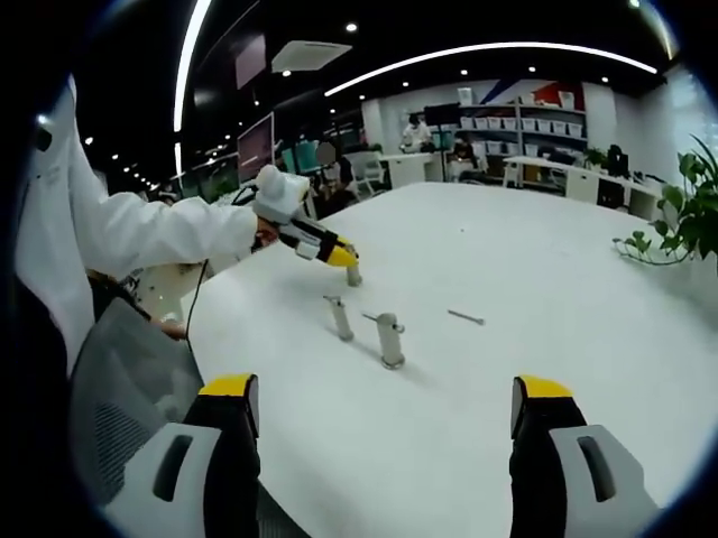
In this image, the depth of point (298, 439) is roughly 17.8 cm.
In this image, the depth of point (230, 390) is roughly 11.2 cm.
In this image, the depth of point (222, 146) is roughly 378.8 cm.
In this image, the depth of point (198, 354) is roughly 29.0 cm.
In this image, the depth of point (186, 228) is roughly 24.0 cm.
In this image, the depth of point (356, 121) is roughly 492.2 cm.
